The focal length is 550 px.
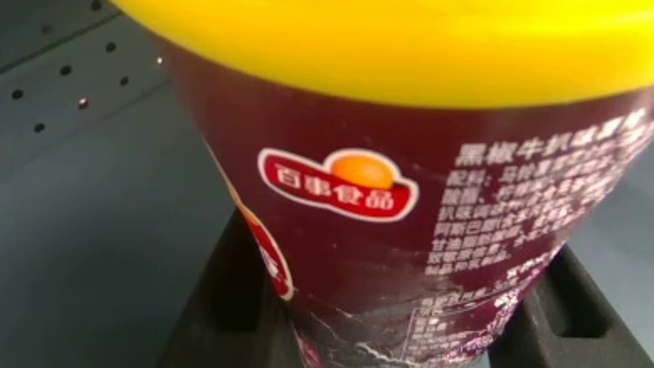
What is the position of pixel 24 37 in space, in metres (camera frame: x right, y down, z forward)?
(-0.131, -0.063, 0.240)

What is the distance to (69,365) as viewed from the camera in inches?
9.04

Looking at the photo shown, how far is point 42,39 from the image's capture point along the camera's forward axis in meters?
0.245

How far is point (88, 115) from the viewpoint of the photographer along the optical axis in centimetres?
28.8

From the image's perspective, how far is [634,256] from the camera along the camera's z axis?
276 millimetres

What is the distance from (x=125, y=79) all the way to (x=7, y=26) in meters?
0.068

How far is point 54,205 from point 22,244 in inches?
0.92

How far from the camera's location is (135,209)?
0.273 m

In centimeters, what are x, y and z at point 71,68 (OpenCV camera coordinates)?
(-12.1, -5.5, 26.4)

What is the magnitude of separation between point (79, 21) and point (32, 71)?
31 mm

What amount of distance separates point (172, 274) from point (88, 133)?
0.095 meters

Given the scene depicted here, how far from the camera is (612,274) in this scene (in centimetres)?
26.8

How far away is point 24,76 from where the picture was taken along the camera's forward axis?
25.1cm

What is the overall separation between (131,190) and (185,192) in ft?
0.087

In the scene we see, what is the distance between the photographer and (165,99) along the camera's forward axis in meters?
0.310

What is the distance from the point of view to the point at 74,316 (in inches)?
9.50

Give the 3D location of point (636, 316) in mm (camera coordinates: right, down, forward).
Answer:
(147, 63, 255)

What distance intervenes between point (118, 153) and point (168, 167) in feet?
0.090
